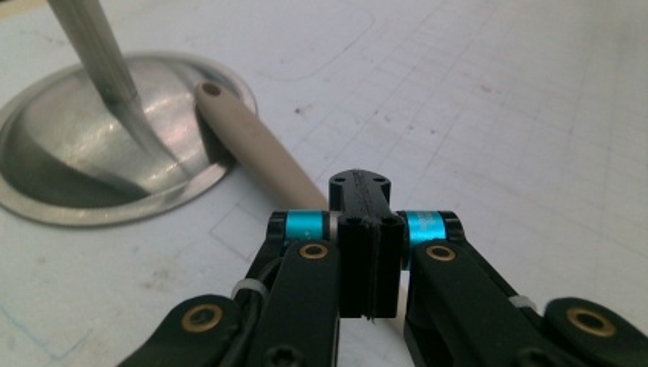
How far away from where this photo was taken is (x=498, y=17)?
33.6 centimetres

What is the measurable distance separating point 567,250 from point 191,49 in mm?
280

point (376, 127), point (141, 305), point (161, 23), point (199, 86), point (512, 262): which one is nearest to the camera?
point (141, 305)

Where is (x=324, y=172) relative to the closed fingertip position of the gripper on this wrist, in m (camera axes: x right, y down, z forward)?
(-0.009, -0.014, 0.076)

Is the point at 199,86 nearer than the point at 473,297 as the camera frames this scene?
No

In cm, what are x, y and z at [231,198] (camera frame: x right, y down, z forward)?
(-4.9, 0.8, 17.4)

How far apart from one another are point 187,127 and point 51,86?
0.10 meters

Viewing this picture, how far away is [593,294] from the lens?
0.16 m

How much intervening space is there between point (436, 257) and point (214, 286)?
11.1 cm

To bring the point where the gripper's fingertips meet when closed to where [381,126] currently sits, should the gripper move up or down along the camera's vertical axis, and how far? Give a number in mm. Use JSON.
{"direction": "up", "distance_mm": 45}

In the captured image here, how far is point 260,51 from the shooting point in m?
0.26

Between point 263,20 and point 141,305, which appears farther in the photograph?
point 263,20

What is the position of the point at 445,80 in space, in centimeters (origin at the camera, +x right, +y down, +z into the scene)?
(9.4, -8.0, 25.7)

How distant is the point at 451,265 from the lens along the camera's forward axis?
62 millimetres

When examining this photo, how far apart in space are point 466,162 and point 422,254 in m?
0.16

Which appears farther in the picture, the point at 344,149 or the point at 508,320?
the point at 344,149

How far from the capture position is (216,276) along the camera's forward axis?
0.15 metres

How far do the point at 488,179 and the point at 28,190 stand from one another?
245 mm

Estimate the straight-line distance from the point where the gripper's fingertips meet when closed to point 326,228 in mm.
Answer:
39

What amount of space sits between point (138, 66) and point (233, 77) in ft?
0.21

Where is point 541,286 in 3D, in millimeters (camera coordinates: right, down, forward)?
(104, 49, 157)

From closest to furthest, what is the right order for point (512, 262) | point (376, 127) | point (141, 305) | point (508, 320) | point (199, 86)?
point (508, 320) → point (141, 305) → point (512, 262) → point (199, 86) → point (376, 127)

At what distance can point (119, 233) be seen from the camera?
0.16 meters

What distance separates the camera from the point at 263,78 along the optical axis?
239mm

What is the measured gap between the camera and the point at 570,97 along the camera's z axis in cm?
25.8

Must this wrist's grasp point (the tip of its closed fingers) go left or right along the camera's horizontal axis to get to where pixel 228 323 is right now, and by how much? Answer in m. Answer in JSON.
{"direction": "left", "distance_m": 0.024}

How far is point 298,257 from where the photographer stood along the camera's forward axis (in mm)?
63
